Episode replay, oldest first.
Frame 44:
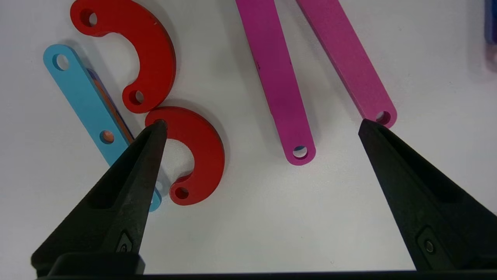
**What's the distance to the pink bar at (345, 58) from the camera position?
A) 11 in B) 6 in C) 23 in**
B

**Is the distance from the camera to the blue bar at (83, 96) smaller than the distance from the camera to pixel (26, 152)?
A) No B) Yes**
B

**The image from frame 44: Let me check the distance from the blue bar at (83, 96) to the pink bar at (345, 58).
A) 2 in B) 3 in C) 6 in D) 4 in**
C

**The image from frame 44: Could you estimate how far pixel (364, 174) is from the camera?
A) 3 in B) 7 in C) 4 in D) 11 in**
B

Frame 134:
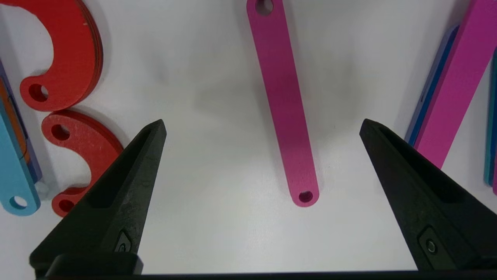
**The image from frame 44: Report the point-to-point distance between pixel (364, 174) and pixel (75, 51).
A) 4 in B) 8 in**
B

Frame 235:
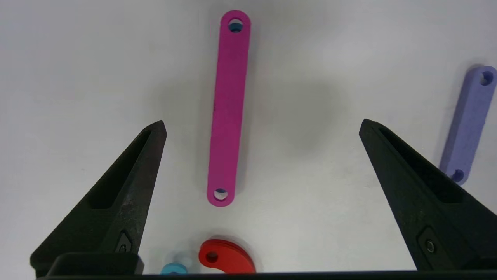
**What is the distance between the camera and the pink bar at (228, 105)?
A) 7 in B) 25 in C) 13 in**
A

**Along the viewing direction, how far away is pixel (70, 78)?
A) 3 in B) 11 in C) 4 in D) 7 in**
D

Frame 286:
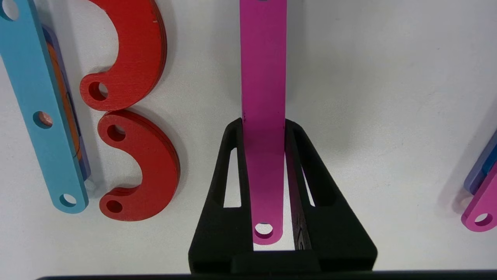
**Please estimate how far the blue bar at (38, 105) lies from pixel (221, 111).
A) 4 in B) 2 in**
A

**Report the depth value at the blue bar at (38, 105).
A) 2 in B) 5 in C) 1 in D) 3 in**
B

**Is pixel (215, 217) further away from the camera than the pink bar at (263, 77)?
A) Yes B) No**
B

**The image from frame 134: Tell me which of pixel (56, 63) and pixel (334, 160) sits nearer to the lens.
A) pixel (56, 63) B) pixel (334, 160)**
A

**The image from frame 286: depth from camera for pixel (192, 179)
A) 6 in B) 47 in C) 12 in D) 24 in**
A

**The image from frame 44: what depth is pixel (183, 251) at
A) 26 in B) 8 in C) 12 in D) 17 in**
B

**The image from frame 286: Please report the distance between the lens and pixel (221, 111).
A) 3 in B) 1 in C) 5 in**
C

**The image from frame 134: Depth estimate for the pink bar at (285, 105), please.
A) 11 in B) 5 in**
B

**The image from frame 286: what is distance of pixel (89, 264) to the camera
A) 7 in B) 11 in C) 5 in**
A

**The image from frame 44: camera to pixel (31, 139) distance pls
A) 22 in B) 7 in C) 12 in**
B

